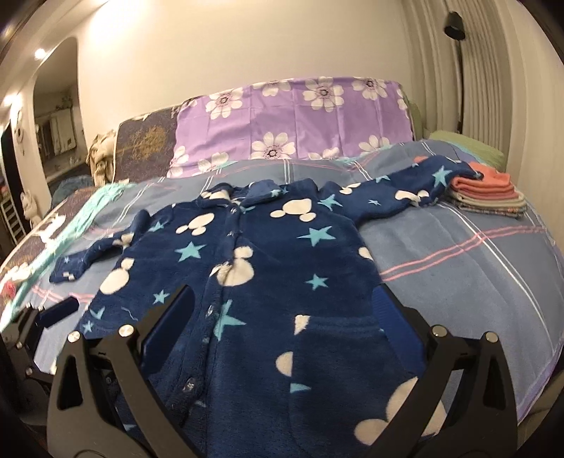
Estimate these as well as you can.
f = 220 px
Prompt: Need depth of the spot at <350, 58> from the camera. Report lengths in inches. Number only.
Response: 42.4

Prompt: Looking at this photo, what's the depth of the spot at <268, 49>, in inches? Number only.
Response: 41.4

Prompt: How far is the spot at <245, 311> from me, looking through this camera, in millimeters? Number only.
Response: 212

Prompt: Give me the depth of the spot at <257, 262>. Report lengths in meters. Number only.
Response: 0.287

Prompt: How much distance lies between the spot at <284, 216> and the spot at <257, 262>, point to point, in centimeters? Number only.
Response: 13.9

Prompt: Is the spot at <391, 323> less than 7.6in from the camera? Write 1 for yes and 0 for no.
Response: 1

